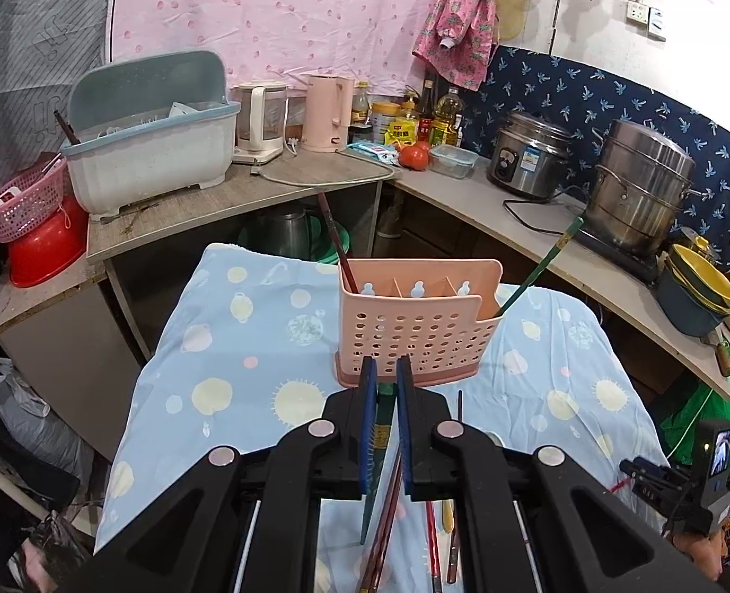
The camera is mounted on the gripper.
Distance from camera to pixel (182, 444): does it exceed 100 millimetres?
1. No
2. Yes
2.
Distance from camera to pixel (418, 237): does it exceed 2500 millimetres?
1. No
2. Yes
1.
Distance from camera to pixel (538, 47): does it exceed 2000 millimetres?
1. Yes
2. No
2.
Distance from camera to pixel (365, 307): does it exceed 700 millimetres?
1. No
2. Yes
1.
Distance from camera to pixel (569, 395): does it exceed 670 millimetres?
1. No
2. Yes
1.
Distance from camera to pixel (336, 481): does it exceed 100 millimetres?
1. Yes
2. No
2.
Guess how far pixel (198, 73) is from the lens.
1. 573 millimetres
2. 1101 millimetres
1.
